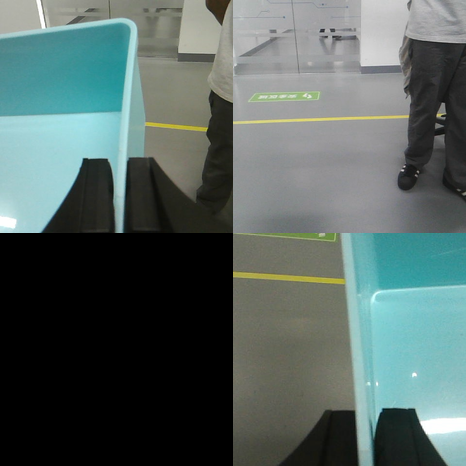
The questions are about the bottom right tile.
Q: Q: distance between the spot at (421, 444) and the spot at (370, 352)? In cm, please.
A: 10.4 centimeters
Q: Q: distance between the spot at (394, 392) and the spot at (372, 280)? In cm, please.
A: 7.3 centimeters
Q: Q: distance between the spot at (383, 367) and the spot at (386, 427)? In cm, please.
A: 10.8 centimeters
